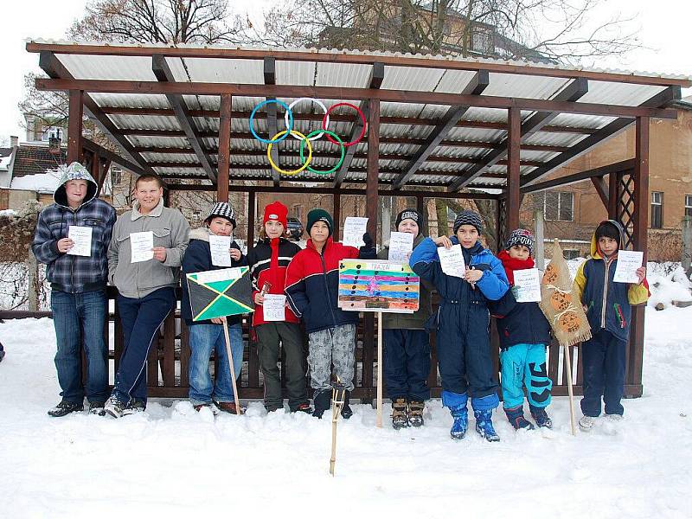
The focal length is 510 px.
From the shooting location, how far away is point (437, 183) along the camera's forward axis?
9.80m

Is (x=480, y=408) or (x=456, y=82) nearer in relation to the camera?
(x=480, y=408)

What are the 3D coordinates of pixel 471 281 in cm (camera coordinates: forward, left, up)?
(398, -99, -17)

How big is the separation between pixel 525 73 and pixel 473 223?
1.69 m

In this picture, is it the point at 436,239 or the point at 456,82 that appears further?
the point at 456,82

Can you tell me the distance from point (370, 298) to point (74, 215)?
8.70 feet

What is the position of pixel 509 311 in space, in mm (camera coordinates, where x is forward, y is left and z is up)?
(4242, -1361, -437)

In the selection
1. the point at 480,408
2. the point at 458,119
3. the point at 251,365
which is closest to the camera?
the point at 480,408

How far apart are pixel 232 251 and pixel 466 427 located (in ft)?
8.14

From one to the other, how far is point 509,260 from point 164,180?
23.3 feet

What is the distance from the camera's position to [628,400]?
509cm

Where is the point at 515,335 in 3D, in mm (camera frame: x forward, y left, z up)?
(4246, -1421, -633)

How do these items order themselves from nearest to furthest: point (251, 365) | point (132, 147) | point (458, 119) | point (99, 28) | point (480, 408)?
point (480, 408) < point (251, 365) < point (458, 119) < point (132, 147) < point (99, 28)

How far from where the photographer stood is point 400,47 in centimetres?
1372

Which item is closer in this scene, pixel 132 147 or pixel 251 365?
pixel 251 365

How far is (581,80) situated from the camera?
16.0ft

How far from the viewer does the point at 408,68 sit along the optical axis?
15.8ft

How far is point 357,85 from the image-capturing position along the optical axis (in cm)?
509

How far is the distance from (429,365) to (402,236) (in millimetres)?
1197

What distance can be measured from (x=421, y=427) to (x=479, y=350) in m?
0.83

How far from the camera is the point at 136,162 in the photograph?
26.3 ft

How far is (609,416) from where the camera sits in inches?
177

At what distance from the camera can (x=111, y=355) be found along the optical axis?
15.9 feet
